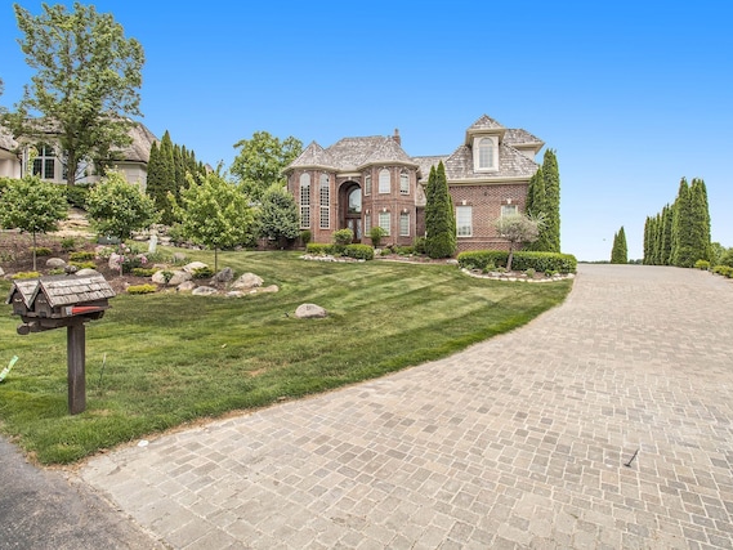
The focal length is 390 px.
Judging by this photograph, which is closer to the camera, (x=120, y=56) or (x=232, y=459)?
(x=232, y=459)

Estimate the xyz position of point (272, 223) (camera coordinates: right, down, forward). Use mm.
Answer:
(-7013, -3859, 29176)

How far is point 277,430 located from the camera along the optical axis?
4.72m

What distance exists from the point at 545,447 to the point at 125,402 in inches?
211

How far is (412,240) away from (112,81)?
2297 cm

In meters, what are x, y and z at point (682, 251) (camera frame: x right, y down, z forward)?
(23.19, -1.70, 27.81)

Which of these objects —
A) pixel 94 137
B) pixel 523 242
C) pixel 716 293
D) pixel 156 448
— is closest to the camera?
pixel 156 448

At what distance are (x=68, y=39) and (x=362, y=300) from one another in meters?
28.5

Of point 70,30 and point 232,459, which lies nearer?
point 232,459

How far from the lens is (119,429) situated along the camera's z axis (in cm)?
453

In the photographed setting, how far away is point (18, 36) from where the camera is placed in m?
25.3

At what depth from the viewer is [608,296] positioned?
49.2ft

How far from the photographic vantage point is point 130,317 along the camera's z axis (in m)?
10.8

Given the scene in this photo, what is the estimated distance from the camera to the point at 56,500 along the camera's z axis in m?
3.38

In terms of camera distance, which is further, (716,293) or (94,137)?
(94,137)

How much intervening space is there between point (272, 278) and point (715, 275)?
2452 centimetres

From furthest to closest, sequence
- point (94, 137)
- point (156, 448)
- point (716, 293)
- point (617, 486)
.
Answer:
point (94, 137) > point (716, 293) > point (156, 448) > point (617, 486)

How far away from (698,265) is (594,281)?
42.0ft

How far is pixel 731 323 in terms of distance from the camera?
35.1 feet

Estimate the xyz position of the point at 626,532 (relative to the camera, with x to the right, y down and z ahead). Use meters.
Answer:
(2.07, 2.05, 3.03)

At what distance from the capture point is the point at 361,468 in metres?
3.89

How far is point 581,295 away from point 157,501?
52.5 ft

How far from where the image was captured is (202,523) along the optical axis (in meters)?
3.12
